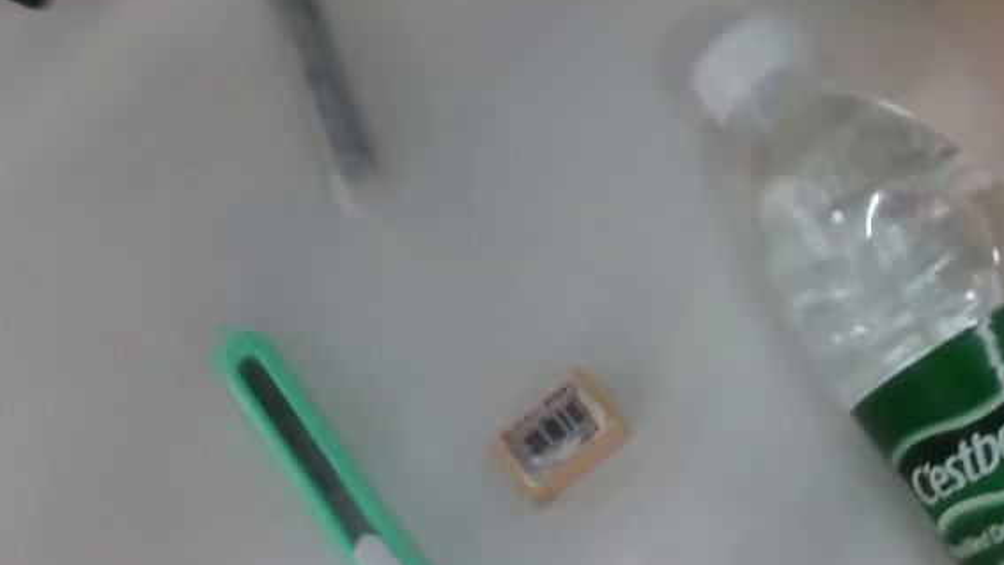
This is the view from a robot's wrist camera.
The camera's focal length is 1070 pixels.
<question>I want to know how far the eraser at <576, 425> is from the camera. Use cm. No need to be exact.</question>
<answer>I'd say 27 cm.</answer>
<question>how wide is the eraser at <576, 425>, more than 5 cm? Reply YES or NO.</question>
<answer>NO</answer>
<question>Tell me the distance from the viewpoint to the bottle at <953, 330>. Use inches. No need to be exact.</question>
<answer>Somewhere near 9 in.</answer>
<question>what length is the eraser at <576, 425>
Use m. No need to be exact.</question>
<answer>It's 0.03 m long.</answer>
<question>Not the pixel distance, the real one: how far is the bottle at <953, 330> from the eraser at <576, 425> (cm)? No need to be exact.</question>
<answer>About 9 cm.</answer>
